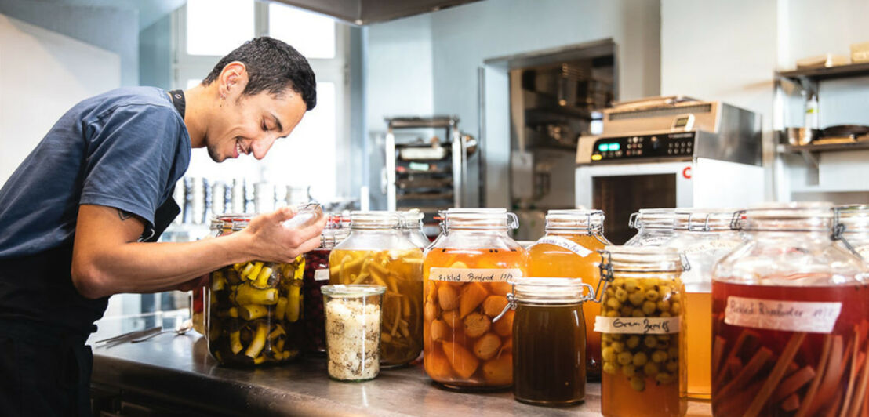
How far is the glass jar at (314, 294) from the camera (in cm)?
127.6
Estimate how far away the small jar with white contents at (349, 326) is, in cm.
106.7
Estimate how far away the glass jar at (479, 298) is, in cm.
100.2
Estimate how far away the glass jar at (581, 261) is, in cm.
107.8
